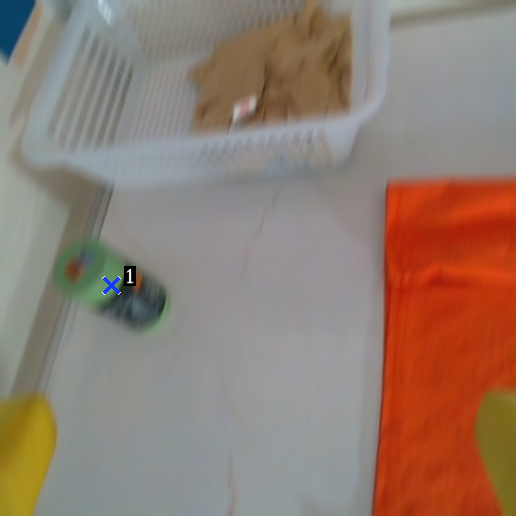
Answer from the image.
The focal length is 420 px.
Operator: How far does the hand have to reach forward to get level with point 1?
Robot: 0.218m
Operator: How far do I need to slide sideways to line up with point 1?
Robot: 0.117m left
